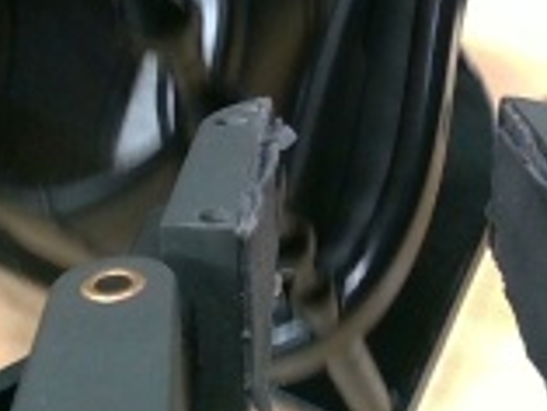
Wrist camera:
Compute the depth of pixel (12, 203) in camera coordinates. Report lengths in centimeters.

18 cm.

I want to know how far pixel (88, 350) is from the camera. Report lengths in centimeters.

6 cm.

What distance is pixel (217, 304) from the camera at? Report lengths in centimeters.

8 cm.

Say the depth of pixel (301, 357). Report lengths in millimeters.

241 mm.

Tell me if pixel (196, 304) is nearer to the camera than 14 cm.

Yes.

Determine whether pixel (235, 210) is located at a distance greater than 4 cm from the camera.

Yes.

